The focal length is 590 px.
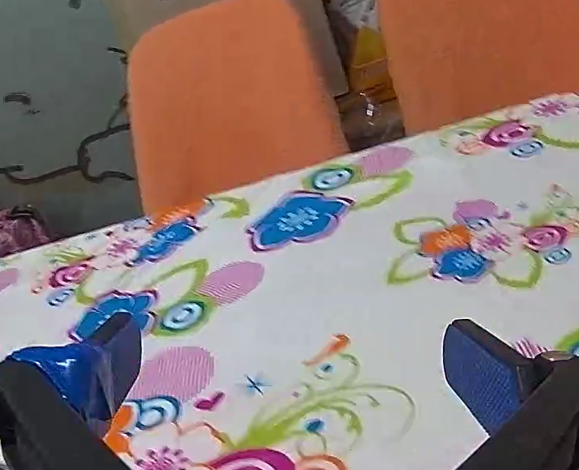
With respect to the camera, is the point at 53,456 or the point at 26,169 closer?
the point at 53,456

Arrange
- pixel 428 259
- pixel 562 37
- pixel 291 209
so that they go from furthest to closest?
pixel 562 37, pixel 291 209, pixel 428 259

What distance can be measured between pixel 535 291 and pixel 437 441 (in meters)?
0.11

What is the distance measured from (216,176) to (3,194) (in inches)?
41.46

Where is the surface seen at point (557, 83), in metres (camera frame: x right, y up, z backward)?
(0.438, 0.240, -0.883)

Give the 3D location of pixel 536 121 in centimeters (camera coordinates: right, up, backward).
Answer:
(22.0, 9.8, -49.4)

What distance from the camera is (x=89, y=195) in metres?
1.70

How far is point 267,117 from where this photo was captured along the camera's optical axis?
945mm

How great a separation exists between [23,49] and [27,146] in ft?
0.96

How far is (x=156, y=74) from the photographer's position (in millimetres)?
986

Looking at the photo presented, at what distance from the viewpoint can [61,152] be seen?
5.383 feet

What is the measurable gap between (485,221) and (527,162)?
0.269ft

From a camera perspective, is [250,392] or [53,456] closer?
[53,456]

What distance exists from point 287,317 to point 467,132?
259 millimetres

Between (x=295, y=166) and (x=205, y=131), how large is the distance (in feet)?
0.54

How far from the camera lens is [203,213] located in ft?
1.84

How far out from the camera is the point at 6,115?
5.218ft

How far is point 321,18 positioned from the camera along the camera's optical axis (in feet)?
3.88

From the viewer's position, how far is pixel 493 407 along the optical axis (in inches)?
4.29

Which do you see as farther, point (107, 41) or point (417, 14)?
point (107, 41)

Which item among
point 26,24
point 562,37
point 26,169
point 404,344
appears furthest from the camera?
point 26,169

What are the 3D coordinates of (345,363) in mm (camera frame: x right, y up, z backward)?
(30, -71, -324)

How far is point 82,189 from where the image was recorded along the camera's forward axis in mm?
1691
